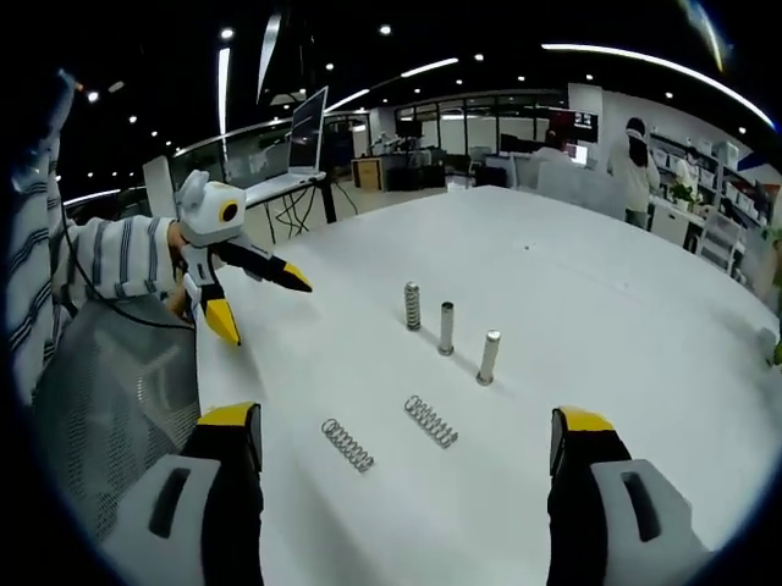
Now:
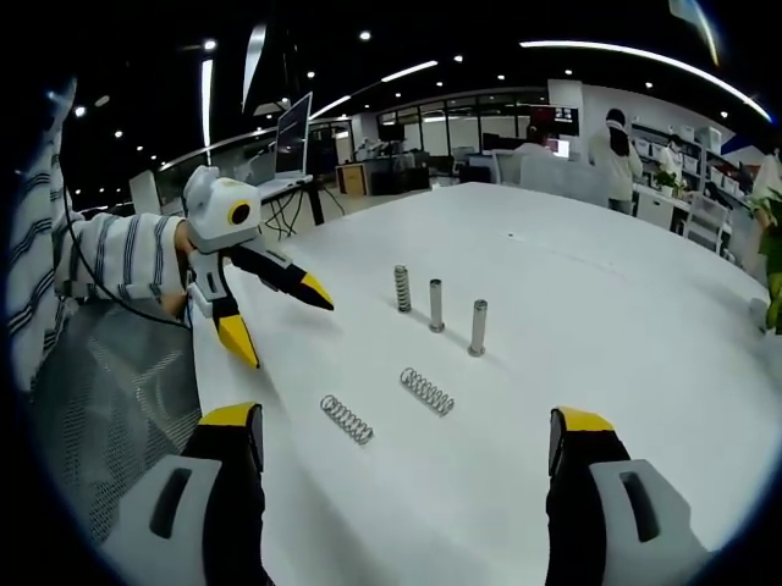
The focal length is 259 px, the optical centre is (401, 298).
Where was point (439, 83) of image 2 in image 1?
[458, 81]
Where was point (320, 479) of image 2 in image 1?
[318, 502]
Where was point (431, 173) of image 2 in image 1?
[448, 172]
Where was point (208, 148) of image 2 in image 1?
[223, 136]
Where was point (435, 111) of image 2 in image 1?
[454, 109]
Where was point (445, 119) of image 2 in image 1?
[463, 117]
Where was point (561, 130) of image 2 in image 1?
[580, 135]
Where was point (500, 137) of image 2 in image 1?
[518, 139]
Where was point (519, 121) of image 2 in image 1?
[538, 124]
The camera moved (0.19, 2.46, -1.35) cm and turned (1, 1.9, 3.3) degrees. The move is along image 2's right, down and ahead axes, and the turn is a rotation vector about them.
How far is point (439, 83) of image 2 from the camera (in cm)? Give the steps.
In image 1: (458, 81)
Lens distortion: too large to triangulate
Estimated depth ≈ 412.7 cm
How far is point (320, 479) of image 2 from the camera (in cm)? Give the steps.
In image 1: (318, 502)
Lens distortion: too large to triangulate
Estimated depth ≈ 14.9 cm
